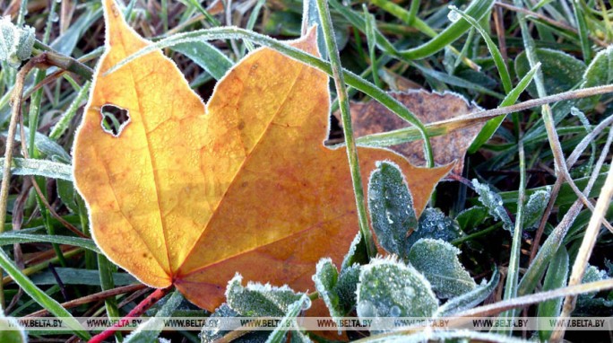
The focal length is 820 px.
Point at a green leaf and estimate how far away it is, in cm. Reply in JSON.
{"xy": [79, 277], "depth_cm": 20.4}
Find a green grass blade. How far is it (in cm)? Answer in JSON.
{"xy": [504, 103], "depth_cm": 19.5}
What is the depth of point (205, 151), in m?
0.175
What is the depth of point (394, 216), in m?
0.178
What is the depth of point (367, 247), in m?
0.176
